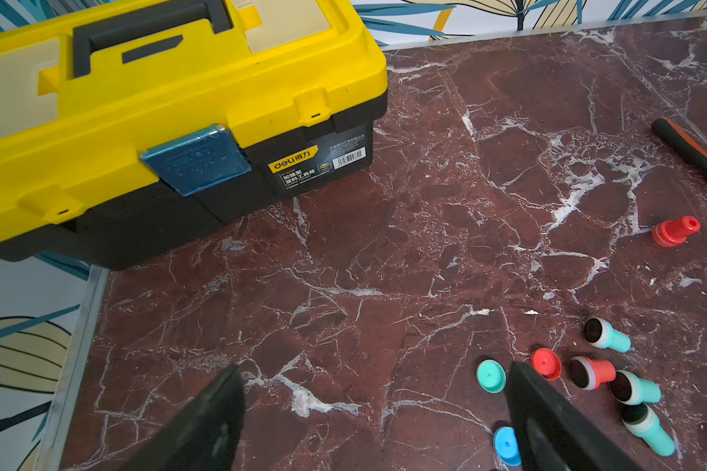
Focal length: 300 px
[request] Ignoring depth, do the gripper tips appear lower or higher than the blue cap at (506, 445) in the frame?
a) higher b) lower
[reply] a)
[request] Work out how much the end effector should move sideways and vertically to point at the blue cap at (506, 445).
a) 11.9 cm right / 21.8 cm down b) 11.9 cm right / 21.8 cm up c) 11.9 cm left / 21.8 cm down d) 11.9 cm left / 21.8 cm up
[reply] a)
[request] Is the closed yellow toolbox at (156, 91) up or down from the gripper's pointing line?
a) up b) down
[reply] a)
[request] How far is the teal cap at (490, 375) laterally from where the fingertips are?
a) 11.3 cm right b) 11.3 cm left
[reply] a)
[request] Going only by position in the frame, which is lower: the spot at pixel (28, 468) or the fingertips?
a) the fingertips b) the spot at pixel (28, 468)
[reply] b)
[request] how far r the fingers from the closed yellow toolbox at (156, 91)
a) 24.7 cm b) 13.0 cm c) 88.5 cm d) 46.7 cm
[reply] a)
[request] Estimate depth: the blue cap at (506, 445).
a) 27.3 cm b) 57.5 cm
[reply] a)
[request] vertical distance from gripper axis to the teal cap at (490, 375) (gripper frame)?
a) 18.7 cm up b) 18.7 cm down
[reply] b)
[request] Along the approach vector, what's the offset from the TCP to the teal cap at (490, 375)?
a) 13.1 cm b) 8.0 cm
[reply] a)
